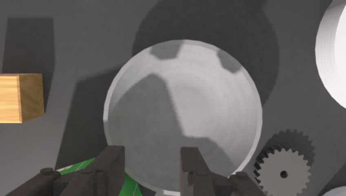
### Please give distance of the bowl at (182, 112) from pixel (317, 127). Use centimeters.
10.9 centimeters

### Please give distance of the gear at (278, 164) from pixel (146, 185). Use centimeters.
10.2 centimeters

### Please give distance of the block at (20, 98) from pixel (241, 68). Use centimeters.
14.8 centimeters

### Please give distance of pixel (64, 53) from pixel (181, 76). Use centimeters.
9.3 centimeters

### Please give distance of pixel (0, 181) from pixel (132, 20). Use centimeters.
16.9 centimeters

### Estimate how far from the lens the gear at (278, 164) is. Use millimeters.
199 millimeters

